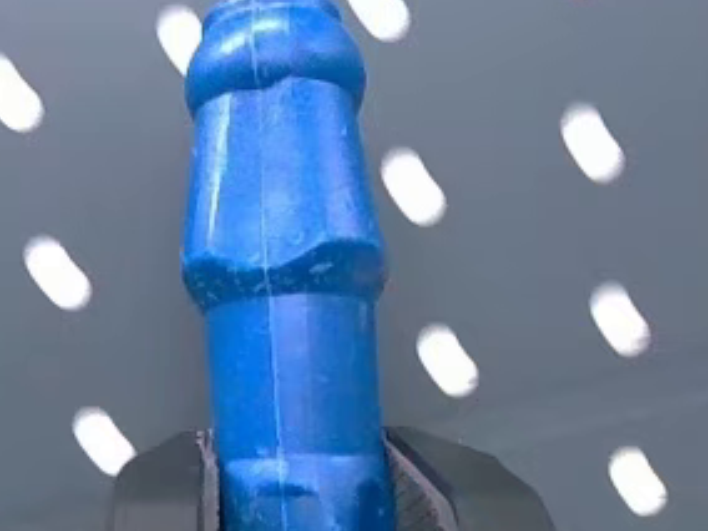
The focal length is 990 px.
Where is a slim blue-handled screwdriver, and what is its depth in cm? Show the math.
Pixel: (282, 260)
Edge pixels: (219, 463), (383, 456)
Size in the image = √((383 - 219)² + (463 - 456)²) = 164 px
True size ≈ 1.5 cm
Depth = focal length · true size / size in the image = 990 · 1.5 / 164 = 9.1 cm
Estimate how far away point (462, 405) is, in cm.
13.2
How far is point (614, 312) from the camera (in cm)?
12.9
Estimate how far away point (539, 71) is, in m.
0.125
